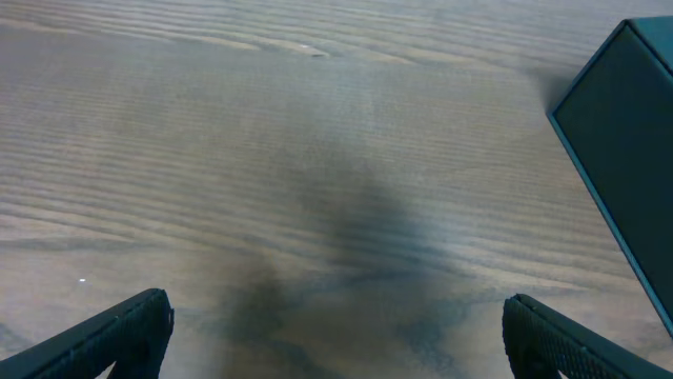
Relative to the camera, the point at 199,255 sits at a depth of 199 millimetres.
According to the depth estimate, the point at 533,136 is 251 millimetres from the camera.
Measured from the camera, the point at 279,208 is 215 millimetres away.
